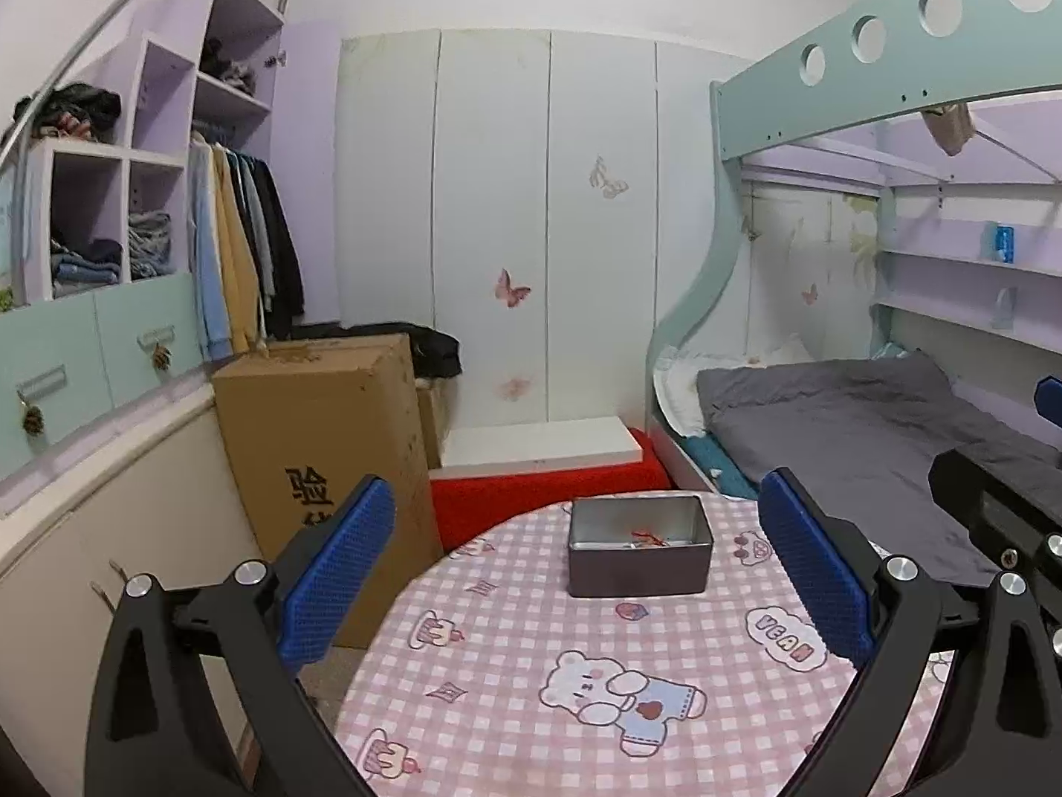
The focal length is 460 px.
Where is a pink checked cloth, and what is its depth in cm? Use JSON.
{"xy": [509, 714], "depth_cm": 27.0}
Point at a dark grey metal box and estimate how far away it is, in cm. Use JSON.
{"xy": [617, 560], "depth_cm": 39.9}
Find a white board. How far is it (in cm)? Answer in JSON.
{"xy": [604, 79], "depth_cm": 143.5}
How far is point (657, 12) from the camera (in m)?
1.410
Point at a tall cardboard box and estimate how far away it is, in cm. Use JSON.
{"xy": [311, 418], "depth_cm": 82.9}
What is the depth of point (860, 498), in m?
0.846
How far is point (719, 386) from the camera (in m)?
1.433
